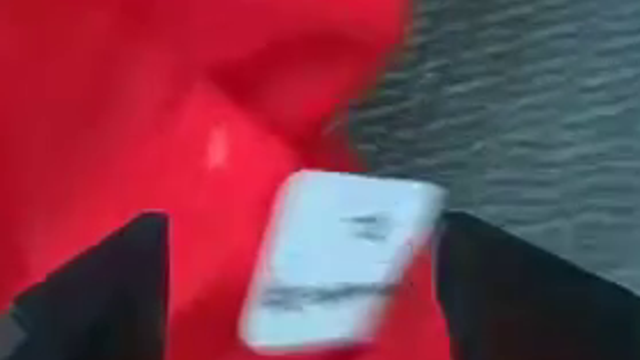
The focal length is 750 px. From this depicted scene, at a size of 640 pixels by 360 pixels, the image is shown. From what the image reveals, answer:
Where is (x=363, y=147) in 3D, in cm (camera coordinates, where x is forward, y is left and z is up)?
(19.3, -1.1, 0.9)

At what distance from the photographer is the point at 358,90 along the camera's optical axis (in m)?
0.192

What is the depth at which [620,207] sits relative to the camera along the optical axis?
7.63 inches

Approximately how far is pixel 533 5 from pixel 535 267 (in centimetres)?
12.6

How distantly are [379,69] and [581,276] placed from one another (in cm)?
11.2

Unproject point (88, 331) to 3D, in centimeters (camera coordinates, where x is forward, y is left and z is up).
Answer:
(6.8, 2.1, -1.4)

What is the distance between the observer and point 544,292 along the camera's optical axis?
8.2cm

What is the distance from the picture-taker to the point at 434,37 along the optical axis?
19.6 cm

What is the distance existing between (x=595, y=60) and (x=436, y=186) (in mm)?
53

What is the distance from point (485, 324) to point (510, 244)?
0.035ft

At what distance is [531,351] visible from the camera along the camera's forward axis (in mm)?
83

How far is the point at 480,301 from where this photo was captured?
0.094m

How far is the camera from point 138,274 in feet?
0.274

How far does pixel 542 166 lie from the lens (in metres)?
0.194
